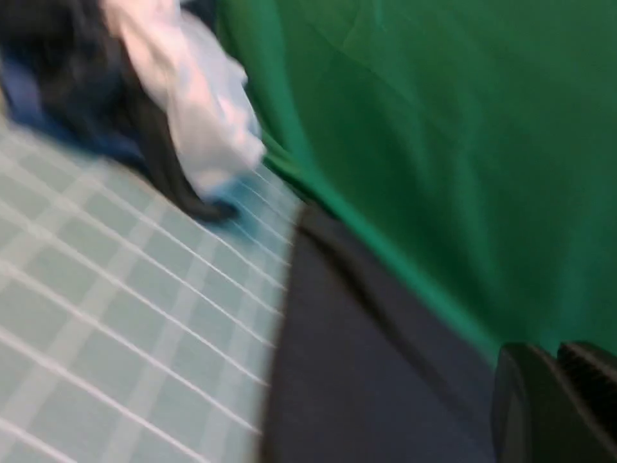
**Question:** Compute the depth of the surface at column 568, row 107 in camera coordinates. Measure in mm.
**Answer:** 573 mm

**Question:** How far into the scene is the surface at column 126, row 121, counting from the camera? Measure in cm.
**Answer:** 40.2 cm

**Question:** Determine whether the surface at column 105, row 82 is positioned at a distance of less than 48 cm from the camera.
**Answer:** yes

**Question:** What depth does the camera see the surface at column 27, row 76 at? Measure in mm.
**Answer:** 378 mm

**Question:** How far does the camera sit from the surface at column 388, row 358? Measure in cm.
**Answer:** 52.7 cm

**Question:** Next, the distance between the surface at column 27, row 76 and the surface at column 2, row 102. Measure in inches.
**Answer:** 0.9 in

